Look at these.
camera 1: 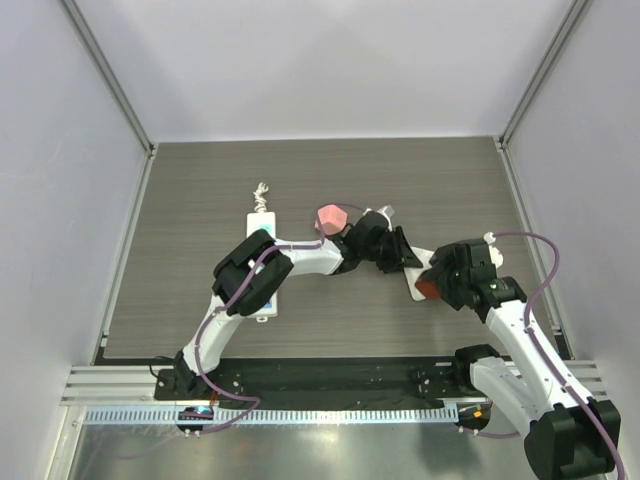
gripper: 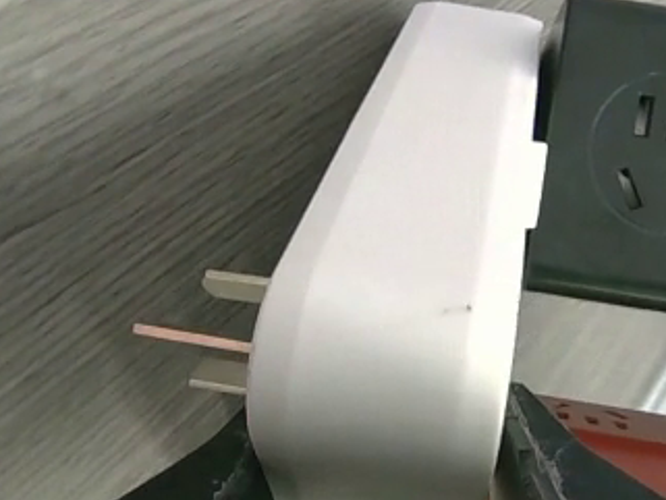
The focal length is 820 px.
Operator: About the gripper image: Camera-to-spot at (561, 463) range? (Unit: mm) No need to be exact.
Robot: 99 millimeters.
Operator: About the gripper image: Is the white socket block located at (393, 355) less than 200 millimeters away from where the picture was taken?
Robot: Yes.
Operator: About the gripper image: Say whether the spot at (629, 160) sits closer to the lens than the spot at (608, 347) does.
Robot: Yes.
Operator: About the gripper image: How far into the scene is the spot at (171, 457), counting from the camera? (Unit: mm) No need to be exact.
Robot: 169 millimeters.
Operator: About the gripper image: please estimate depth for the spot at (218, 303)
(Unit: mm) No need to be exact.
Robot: 171 millimeters.
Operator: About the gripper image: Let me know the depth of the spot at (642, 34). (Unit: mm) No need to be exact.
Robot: 151 millimeters.
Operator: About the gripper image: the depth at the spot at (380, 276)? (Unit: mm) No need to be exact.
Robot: 109 millimeters.
